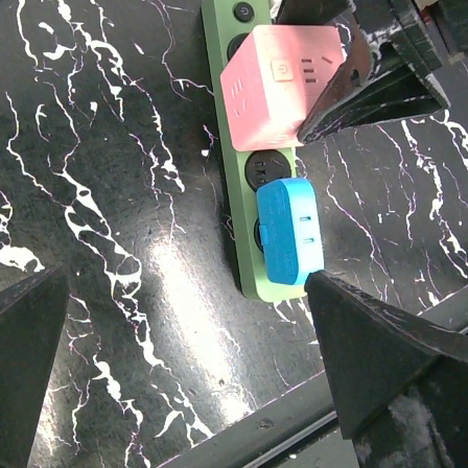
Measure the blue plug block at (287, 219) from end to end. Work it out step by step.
Real size: about 6.2 cm
Edge pixels: (282, 178), (297, 284)
Size in pixels = sqrt((297 - 282)^2 + (284 - 178)^2) = 107 px
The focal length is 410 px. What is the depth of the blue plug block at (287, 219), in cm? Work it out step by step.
Depth = focal length * real size / size in pixels = 410 * 6.2 / 107 = 23.8 cm
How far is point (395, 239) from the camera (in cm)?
35.3
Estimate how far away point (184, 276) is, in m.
0.304
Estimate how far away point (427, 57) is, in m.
0.154
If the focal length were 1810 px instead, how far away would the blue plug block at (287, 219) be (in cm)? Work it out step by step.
Depth = focal length * real size / size in pixels = 1810 * 6.2 / 107 = 104.9 cm
